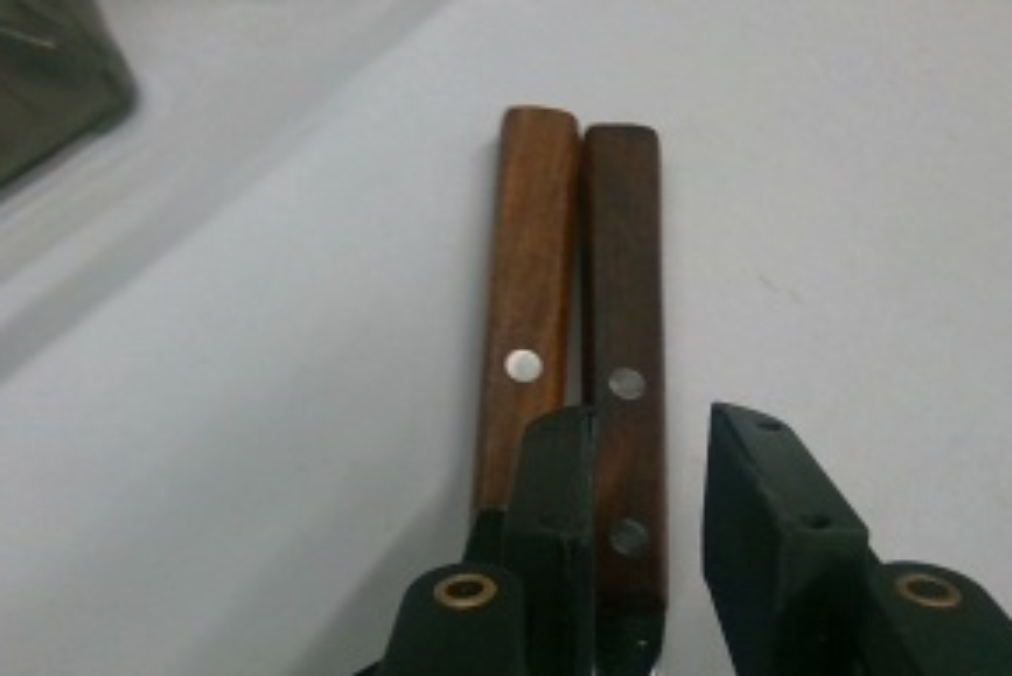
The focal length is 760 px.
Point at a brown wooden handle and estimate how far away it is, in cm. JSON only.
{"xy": [523, 394], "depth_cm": 11.3}
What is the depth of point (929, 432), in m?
0.142
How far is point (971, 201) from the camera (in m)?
0.168
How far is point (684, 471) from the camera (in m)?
0.135
